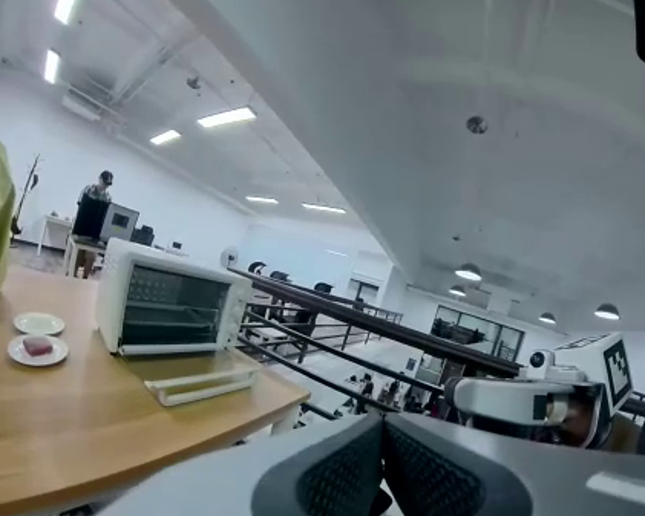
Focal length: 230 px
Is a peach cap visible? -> no
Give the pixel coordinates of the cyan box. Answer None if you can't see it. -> None
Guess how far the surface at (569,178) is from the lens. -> Roughly 1.87 m from the viewpoint.
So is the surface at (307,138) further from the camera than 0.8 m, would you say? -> yes
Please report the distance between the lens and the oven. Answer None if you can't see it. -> Roughly 0.64 m.
